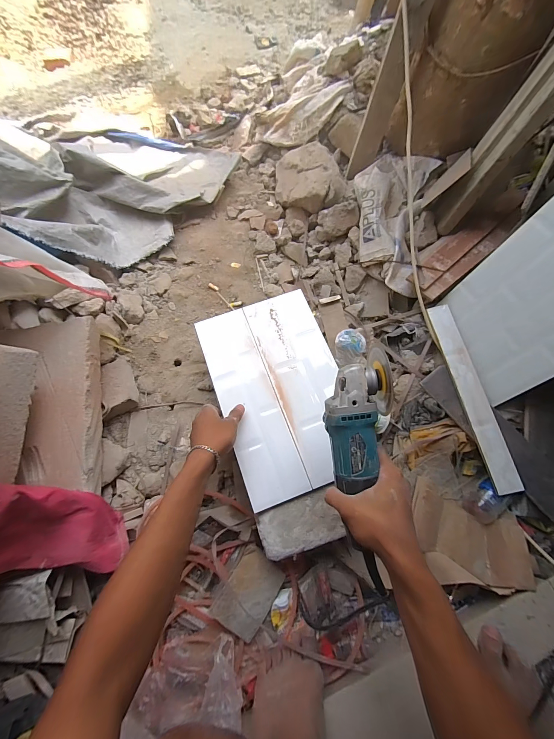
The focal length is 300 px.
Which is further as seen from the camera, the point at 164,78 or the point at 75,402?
the point at 164,78

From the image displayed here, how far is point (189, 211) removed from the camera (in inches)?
32.87

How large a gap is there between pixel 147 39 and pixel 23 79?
596 mm

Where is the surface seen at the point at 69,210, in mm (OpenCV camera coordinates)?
(-537, -410, 769)

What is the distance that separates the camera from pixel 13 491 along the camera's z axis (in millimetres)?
406

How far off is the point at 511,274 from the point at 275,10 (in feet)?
6.304

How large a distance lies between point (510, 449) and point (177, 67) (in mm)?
1922

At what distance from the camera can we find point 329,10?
1516mm

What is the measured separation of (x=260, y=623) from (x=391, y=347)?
2.046 feet

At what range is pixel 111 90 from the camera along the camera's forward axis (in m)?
1.305

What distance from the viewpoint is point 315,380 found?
600 mm

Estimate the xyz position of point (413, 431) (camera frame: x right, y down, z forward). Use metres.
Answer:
(0.294, 0.134, 0.641)

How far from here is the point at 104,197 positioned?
2.630 ft

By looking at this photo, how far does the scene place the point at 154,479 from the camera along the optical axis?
2.012 ft

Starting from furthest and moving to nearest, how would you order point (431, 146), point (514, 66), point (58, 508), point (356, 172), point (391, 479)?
point (356, 172), point (431, 146), point (514, 66), point (58, 508), point (391, 479)

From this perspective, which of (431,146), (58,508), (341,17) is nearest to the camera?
(58,508)

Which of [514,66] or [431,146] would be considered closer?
[514,66]

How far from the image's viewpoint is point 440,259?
665mm

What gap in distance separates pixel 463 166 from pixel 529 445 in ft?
1.909

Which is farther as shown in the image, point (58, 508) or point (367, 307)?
point (367, 307)

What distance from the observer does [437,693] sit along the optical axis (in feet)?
0.993

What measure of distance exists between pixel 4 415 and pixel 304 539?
1.637 feet

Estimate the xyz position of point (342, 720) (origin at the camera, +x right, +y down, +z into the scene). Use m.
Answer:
(0.099, 0.530, 0.451)
